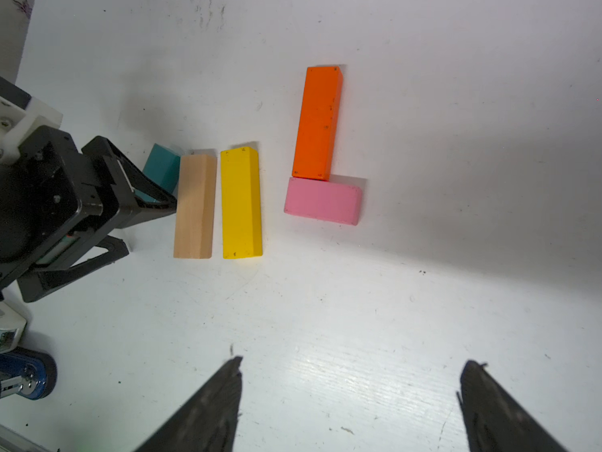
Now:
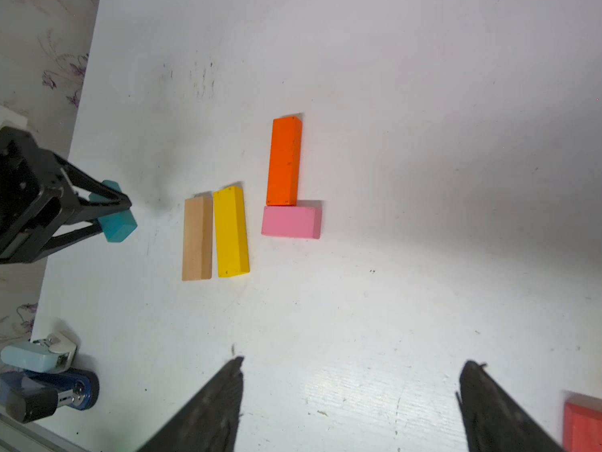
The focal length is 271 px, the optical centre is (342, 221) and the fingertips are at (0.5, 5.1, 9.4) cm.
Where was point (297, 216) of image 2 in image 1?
[331, 195]
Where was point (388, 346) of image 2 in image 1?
[436, 362]
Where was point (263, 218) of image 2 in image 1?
[288, 192]
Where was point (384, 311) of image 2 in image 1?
[433, 321]
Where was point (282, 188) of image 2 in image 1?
[314, 157]
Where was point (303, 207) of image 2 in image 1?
[340, 184]
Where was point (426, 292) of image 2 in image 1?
[489, 304]
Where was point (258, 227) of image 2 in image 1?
[279, 203]
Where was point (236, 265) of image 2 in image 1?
[248, 246]
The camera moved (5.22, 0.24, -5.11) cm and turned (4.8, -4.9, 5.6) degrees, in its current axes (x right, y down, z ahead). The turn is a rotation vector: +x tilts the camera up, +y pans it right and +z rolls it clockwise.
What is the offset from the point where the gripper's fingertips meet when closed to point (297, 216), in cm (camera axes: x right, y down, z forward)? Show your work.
In image 1: (331, 195)
Lens distortion: small
With the camera's turn undone = (331, 195) rotated by (-4.8, 4.9, -5.6) degrees = (353, 218)
Shift in x = 353 - 297 = 56 px
Pixels from centre = 353 - 342 = 11 px
Depth = (focal length × move right - pixels from centre × move ahead) / shift = (271 × 5.22 - 11 × (-5.11)) / 56 = (1414.62 - (-56.21)) / 56 = 1470.83 / 56 = 26.3 cm
Right of the camera = (x - centre x) × depth / focal length = (297 - 342) × 26.3 / 271 = -4.4 cm
Down from the camera = (y - centre y) × depth / focal length = (216 - 221) × 26.3 / 271 = -0.5 cm
From the fingertips = (right, down, depth) - fingertips = (-4.4, -0.5, 26.3) - (0.5, 5.1, 9.4) = (-4.9, -5.6, 16.9) cm
Is that point where the fingertips would close? no
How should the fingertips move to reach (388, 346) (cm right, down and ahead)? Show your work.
In image 1: (436, 362)
Lens distortion: small
With the camera's turn undone = (436, 362) rotated by (-4.8, 4.9, -5.6) degrees = (484, 386)
Shift in x = 484 - 388 = 96 px
Pixels from centre = 484 - 342 = 142 px
Depth = (focal length × move right - pixels from centre × move ahead) / shift = (271 × 5.22 - 142 × (-5.11)) / 96 = (1414.62 - (-725.62)) / 96 = 2140.24 / 96 = 22.3 cm
Right of the camera ≈ 3.8 cm
Down from the camera ≈ 9.6 cm
From the fingertips = (right, down, depth) - fingertips = (3.8, 9.6, 22.3) - (0.5, 5.1, 9.4) = (3.3, 4.5, 12.9) cm
Is that point where the fingertips would close? no
